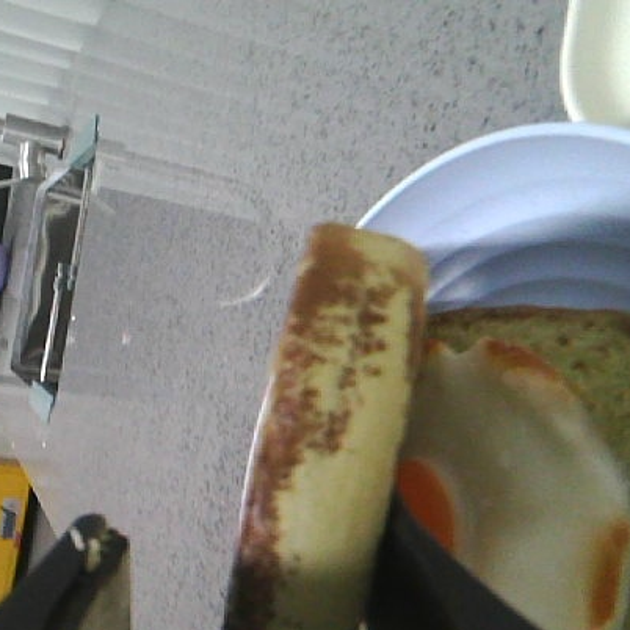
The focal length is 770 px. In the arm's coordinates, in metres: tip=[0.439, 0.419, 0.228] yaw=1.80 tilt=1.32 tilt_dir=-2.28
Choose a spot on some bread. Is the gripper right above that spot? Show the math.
Bread: pixel (331, 469)
Going straight down, the gripper lands at: (588, 607)
Gap right in the image ≈ 0.030 m (measured in the arm's xy plane; from this camera angle, the point appears left of the landing spot)
Gap up in the image ≈ 0.004 m
Image right, in the arm's axes = (cos(yaw), sin(yaw)) = (cos(1.80), sin(1.80)) = (-0.227, 0.974)
Image up, in the arm's axes = (-sin(yaw), cos(yaw)) = (-0.974, -0.227)
Move = gap right × image right + gap up × image up = 0.030 × (-0.227, 0.974) + 0.004 × (-0.974, -0.227) = (-0.011, 0.028) m
Goal = tip + move = (0.439, 0.419) + (-0.011, 0.028) = (0.428, 0.447) m
Distance to move = √((-0.011)² + 0.028²) = 0.030 m
Lined up (within 0.02 m)? 0.030 ≥ 0.02, so no
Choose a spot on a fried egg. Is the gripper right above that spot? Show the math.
Fried egg: pixel (511, 486)
Going straight down, the gripper lands at: (588, 607)
Gap right in the image ≈ -0.010 m
Gap up in the image ≈ 0.026 m
Image right, in the arm's axes = (cos(yaw), sin(yaw)) = (cos(1.80), sin(1.80)) = (-0.227, 0.974)
Image up, in the arm's axes = (-sin(yaw), cos(yaw)) = (-0.974, -0.227)
Move = gap right × image right + gap up × image up = -0.010 × (-0.227, 0.974) + 0.026 × (-0.974, -0.227) = (-0.023, -0.016) m
Goal = tip + move = (0.439, 0.419) + (-0.023, -0.016) = (0.416, 0.403) m
Distance to move = √((-0.023)² + (-0.016)²) = 0.028 m
Lined up (within 0.02 m)? 0.028 ≥ 0.02, so no
